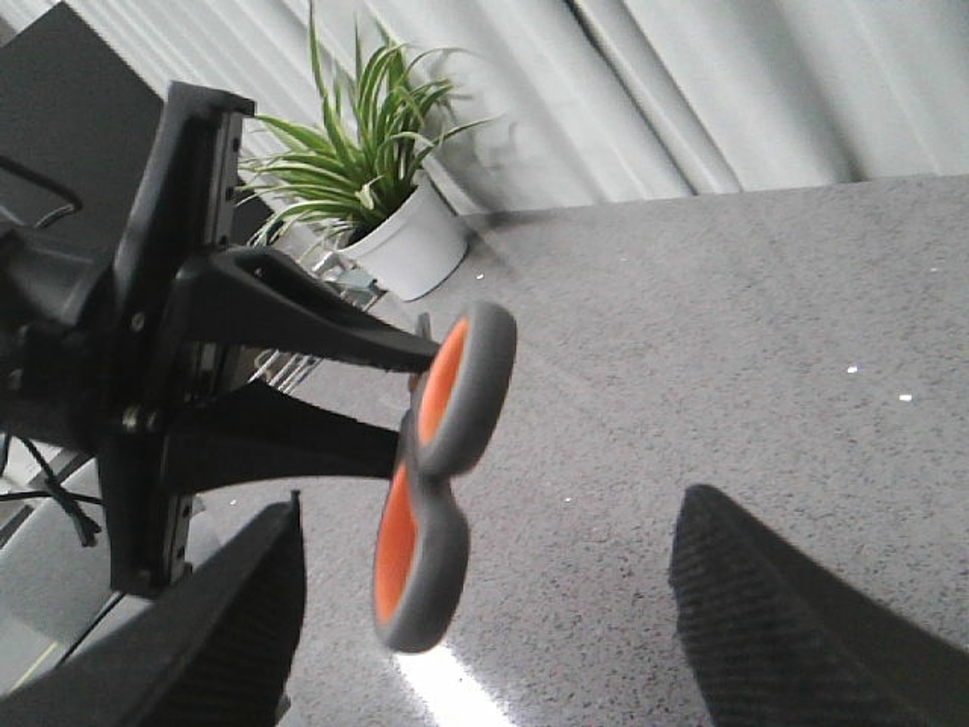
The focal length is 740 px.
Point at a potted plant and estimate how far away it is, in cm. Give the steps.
Pixel: (348, 177)
Endpoints: (335, 245), (414, 58)
Size in the image = √((414 − 335)² + (245 − 58)²) = 203 px
True size ≈ 29.2 cm
Depth = focal length × true size / size in the image = 740 × 29.2 / 203 = 106.4 cm
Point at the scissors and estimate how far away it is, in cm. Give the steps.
Pixel: (448, 423)
Endpoints: (398, 650), (477, 303)
Size in the image = √((477 − 398)² + (650 − 303)²) = 356 px
True size ≈ 7.5 cm
Depth = focal length × true size / size in the image = 740 × 7.5 / 356 = 15.6 cm
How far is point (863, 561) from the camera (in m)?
0.393
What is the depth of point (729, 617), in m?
0.093
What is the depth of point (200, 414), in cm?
23.8
